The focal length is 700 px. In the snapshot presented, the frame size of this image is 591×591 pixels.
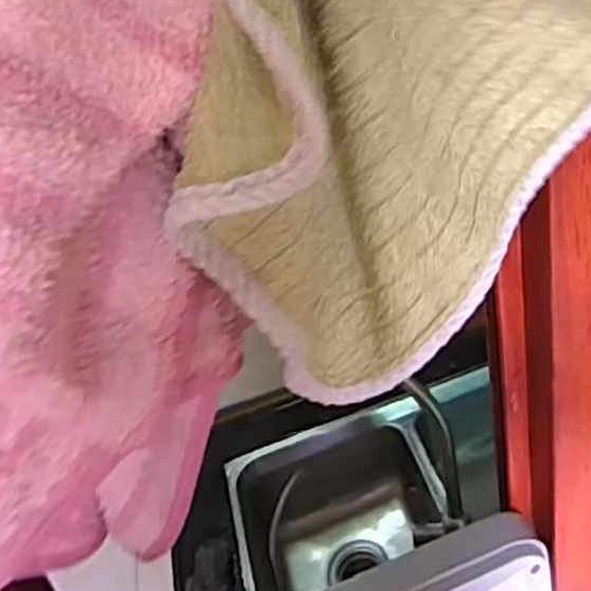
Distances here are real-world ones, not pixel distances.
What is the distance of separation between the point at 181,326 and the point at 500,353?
1.266 feet

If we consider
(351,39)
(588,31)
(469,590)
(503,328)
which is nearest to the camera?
(351,39)

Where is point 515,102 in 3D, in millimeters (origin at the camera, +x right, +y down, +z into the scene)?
(83, -72, 247)

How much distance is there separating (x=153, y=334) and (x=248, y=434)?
4.268 ft

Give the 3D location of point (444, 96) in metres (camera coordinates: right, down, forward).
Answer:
(0.052, -0.070, 0.233)

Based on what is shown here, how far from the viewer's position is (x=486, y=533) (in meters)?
0.649

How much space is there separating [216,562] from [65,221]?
3.857ft

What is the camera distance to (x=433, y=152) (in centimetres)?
22.7

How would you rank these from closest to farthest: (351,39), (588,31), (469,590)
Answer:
1. (351,39)
2. (588,31)
3. (469,590)

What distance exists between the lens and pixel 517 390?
1.885 ft

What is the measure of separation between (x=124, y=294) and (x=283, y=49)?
9.0cm

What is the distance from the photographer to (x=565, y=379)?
516 millimetres

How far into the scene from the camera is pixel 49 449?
0.800 ft

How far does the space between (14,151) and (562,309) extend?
1.321 feet

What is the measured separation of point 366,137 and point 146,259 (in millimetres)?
72

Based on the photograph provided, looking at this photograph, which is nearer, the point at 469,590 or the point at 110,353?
the point at 110,353

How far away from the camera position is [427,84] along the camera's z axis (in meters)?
0.226

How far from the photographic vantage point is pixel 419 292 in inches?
9.36

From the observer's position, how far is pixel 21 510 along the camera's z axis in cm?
24.4

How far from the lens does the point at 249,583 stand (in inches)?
51.46

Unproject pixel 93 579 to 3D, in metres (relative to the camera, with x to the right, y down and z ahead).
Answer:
(-0.499, 0.707, 2.217)

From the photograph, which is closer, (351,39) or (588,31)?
(351,39)

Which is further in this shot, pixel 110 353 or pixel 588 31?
pixel 588 31
